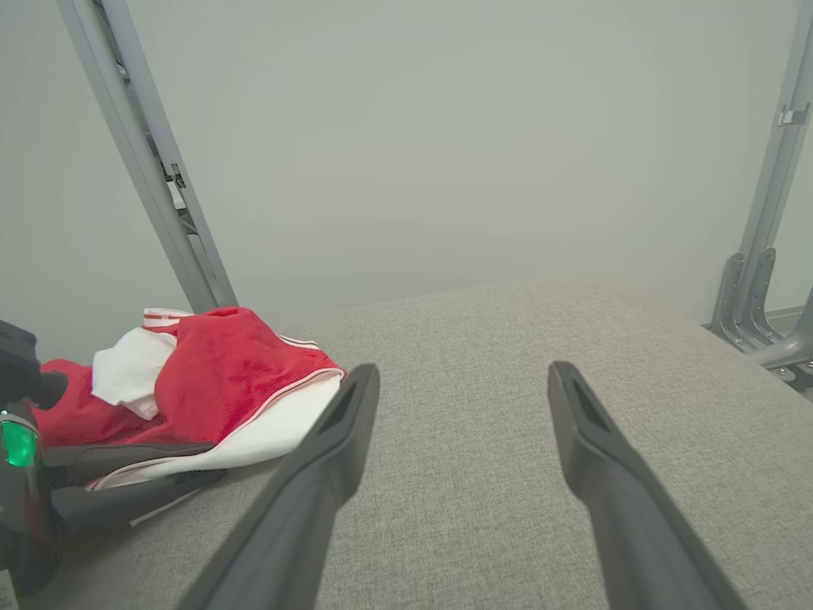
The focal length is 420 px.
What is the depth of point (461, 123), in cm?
62.5
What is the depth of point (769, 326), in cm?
86.6
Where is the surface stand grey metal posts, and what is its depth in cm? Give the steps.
Location: (146, 169)
Opposite edges: (124, 161), (176, 140)
Apparent size = √((176 − 124)² + (161 − 140)²) = 56 px
Real size ≈ 7.8 cm
Depth = focal length × real size ÷ apparent size = 420 × 7.8 ÷ 56 = 58.5 cm
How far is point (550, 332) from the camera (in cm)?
36.8
